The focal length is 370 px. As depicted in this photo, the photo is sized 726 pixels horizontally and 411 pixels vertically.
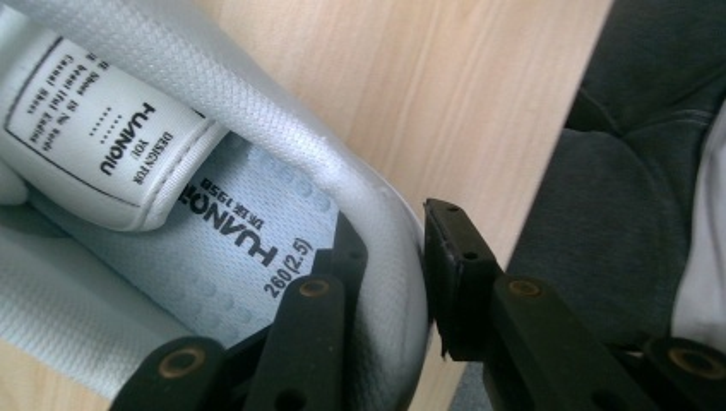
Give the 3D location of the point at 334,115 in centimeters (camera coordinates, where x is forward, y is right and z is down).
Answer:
(20.0, -1.5, -4.9)

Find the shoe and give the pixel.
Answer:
(173, 213)

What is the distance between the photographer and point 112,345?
0.091 metres

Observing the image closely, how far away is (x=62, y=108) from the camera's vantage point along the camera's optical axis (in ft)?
0.351

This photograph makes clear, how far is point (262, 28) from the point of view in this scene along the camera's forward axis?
19.3 cm

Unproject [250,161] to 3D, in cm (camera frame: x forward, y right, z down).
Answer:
(14.2, -4.3, -1.7)

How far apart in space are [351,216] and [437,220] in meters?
0.021

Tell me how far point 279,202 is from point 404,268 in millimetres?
73

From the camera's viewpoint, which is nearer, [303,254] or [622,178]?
[303,254]

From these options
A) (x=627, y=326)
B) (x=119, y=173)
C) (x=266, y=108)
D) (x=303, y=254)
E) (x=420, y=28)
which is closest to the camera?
(x=266, y=108)

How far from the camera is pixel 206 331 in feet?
0.454

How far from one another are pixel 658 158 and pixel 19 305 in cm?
39.7

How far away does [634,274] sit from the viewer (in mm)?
292

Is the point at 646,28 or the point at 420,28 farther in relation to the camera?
the point at 646,28

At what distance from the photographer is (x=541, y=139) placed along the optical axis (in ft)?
0.671

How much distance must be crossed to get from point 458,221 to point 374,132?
12.1cm

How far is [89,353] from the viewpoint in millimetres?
88

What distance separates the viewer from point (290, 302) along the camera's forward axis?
67 mm
